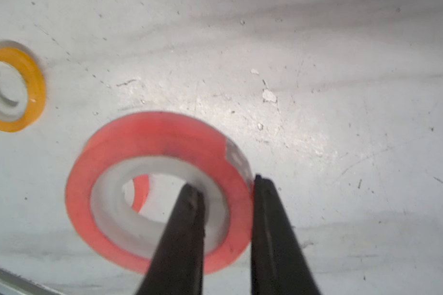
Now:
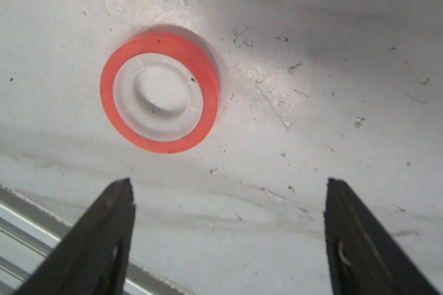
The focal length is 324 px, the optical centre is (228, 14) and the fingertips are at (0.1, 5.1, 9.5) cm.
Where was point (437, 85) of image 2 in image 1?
[269, 127]
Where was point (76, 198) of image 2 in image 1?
[83, 279]
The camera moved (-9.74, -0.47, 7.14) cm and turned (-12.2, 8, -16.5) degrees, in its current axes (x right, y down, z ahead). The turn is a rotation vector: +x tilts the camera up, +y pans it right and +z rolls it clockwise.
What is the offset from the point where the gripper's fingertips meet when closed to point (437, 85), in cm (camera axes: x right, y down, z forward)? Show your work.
Same point in image 1: (269, 127)
Lens distortion: small
Corrected for the turn = (269, 127) rotated by (12.2, -8, 16.5) degrees = (201, 55)
Parallax in x = 201 - 437 = -236 px
Pixels from centre = 201 - 228 = -27 px
Depth = (focal length * move right - pixels from centre * move ahead) / parallax = (324 * (-9.74) - (-27) * 7.14) / (-236) = (-3155.76 - (-192.78)) / (-236) = -2962.98 / (-236) = 12.6 cm
Right of the camera ~ 8.2 cm
Down from the camera ~ 2.6 cm
Offset = (right, down, depth) - fingertips = (8.2, 2.6, 12.6) - (0.1, 5.1, 9.5) = (8.1, -2.5, 3.1) cm
Would closing now pinch that exact spot? no
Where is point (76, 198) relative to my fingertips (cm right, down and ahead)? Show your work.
Same point in image 1: (83, 279)
Lens distortion: small
Corrected for the turn = (83, 279) rotated by (12.2, -8, 16.5) degrees = (-11, 144)
Parallax in x = -11 - 76 = -87 px
Pixels from centre = -11 - 228 = -239 px
Depth = (focal length * move right - pixels from centre * move ahead) / parallax = (324 * (-9.74) - (-239) * 7.14) / (-87) = (-3155.76 - (-1706.46)) / (-87) = -1449.3 / (-87) = 16.7 cm
Right of the camera ~ -7.8 cm
Down from the camera ~ 8.8 cm
Offset = (right, down, depth) - fingertips = (-7.8, 8.8, 16.7) - (0.1, 5.1, 9.5) = (-7.9, 3.7, 7.2) cm
Would closing now pinch that exact spot? no
